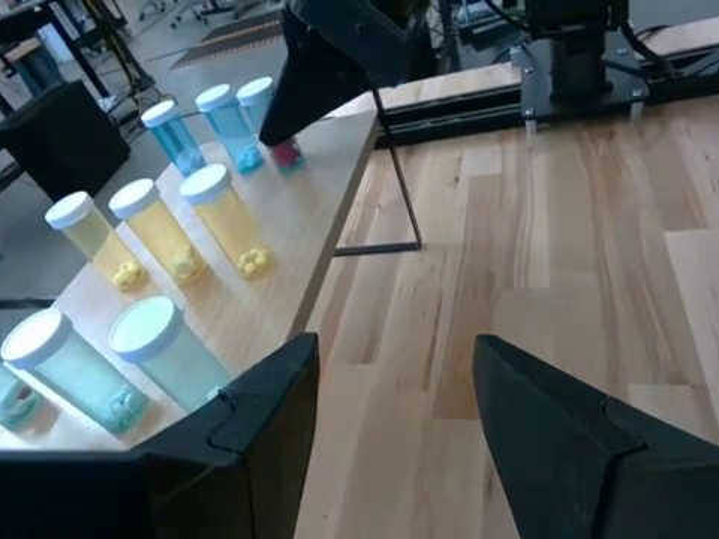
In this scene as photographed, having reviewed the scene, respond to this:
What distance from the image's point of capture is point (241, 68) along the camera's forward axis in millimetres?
3769

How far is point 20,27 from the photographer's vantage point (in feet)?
11.364

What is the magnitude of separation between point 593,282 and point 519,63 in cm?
38.9

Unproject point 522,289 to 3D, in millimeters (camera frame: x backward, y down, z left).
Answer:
(-394, 17, -132)

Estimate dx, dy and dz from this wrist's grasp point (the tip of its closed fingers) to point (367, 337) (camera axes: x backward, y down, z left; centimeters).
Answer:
(-30.3, 3.8, 0.3)

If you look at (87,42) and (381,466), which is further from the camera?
(87,42)

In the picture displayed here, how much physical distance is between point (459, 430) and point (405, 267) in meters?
0.175

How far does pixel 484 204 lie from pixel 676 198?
0.164 meters

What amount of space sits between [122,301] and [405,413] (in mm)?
205

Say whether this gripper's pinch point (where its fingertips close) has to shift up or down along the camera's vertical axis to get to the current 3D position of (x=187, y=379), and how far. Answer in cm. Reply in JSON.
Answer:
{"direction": "down", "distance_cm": 2.2}

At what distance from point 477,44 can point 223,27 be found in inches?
136.74

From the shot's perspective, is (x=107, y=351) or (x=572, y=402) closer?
(x=572, y=402)

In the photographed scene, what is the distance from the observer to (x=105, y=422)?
220mm

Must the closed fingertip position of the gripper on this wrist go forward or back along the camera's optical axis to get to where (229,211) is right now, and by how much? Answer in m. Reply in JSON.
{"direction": "forward", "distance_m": 0.144}

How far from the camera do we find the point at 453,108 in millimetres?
623

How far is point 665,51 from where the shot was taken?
21.64 inches

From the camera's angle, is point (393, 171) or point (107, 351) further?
point (393, 171)

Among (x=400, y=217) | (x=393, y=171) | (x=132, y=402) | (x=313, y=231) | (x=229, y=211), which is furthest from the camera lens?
(x=393, y=171)

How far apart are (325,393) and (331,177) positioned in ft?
0.557

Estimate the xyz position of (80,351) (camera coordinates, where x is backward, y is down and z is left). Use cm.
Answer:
(-20.1, 3.4, 11.6)

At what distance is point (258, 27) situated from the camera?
453.9 centimetres

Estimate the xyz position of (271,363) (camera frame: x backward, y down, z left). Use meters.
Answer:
(-0.087, 0.017, 0.016)

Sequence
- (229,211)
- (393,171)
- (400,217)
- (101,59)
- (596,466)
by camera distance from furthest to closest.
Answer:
(101,59)
(393,171)
(400,217)
(229,211)
(596,466)

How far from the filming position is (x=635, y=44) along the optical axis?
19.81 inches

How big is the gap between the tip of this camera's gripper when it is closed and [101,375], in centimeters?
16.3

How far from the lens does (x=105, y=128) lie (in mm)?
3215

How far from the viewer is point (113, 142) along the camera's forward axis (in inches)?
127.84
